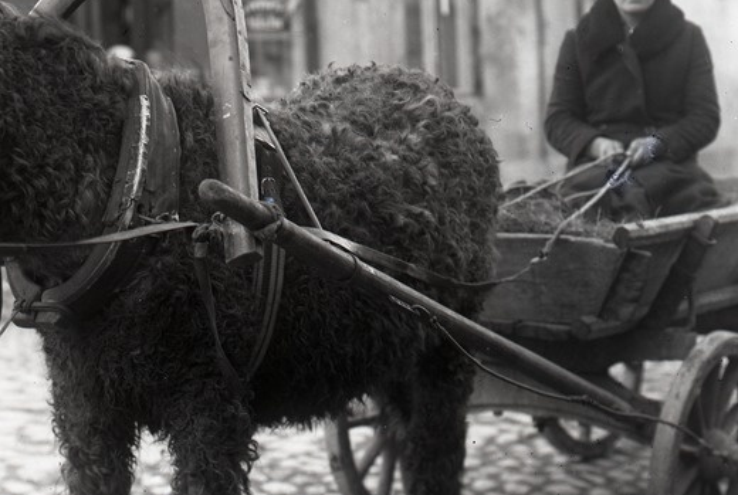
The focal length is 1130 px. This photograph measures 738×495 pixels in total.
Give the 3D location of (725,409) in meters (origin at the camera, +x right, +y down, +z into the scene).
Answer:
(1.46, 0.66, 4.67)

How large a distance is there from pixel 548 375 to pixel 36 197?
196 cm

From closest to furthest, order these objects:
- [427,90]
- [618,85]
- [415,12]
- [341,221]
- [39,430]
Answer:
[341,221] < [427,90] < [618,85] < [39,430] < [415,12]

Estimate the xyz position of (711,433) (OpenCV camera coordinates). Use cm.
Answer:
(136, 74, 453)

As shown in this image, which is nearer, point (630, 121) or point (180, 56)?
point (180, 56)

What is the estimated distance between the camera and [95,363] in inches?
117

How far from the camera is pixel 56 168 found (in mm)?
2785

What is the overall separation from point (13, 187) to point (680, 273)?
2.75m

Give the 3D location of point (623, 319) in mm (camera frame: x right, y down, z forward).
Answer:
(984, 280, 4395)

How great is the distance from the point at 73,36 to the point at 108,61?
0.37ft

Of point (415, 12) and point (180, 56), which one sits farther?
point (415, 12)

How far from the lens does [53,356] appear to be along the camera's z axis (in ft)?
10.2

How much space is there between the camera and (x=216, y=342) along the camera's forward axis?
9.68 ft

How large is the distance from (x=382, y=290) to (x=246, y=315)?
0.39 m

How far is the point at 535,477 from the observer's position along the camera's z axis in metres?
5.81

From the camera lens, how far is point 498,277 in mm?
4481

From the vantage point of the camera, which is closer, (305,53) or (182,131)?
(182,131)

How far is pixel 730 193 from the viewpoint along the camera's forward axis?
5.67 m

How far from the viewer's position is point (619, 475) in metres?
5.87

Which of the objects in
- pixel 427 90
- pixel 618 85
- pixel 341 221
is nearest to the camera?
pixel 341 221

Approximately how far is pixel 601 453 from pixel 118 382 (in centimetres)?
362

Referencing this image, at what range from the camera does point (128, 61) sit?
3.03 meters

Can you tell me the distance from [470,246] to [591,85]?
1.32 meters
